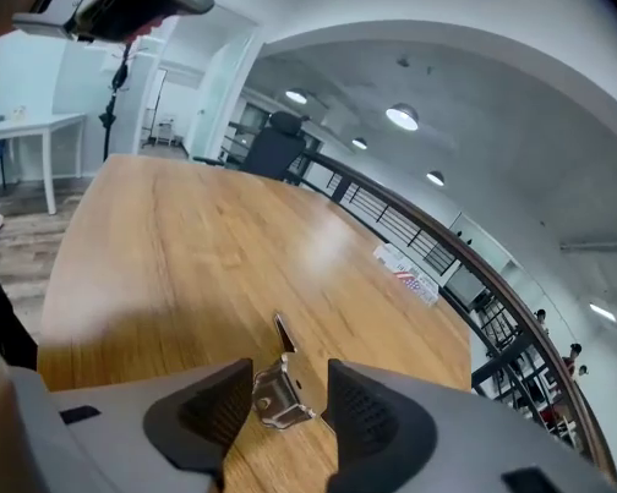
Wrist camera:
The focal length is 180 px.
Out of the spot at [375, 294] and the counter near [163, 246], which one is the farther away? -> spot at [375, 294]
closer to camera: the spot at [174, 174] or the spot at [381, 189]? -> spot at [174, 174]
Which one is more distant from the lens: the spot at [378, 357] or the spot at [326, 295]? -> spot at [326, 295]
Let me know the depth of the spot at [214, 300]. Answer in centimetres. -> 19.8
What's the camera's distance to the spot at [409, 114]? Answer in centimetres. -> 264.9
